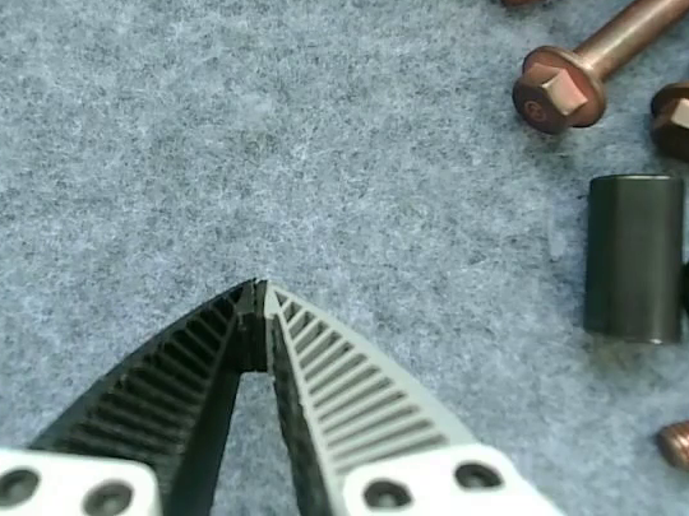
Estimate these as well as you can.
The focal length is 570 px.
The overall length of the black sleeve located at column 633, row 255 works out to 3.3cm.
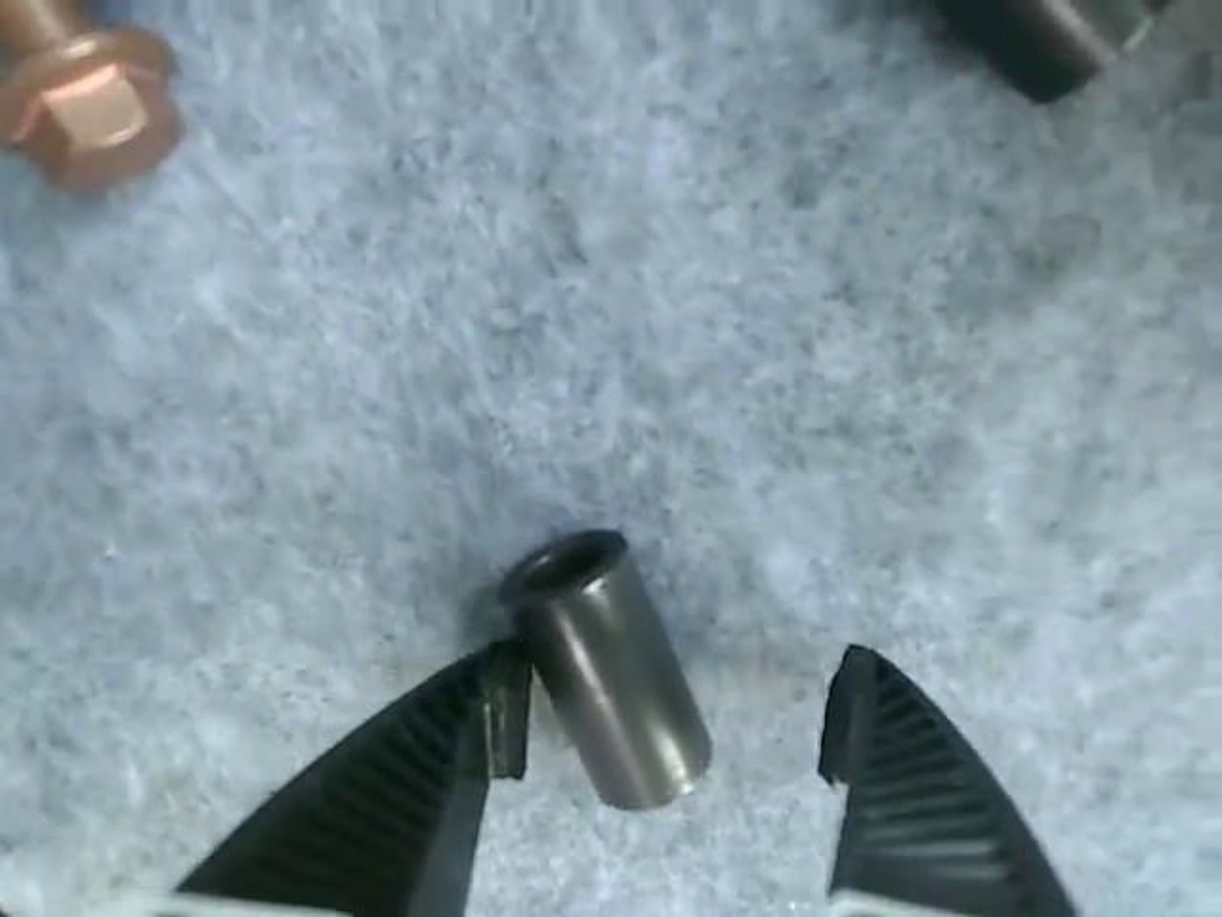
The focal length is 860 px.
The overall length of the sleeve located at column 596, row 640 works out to 4.0cm.
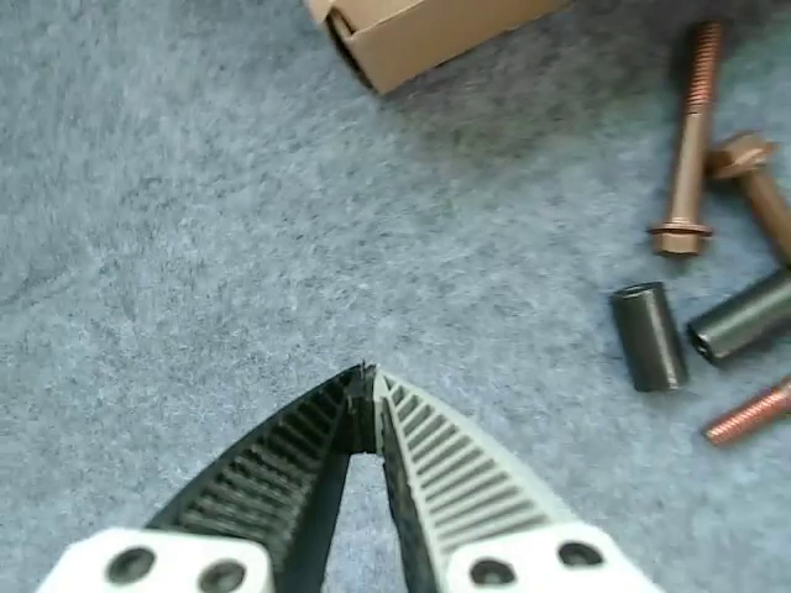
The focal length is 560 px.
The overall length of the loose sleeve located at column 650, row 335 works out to 3.4cm.
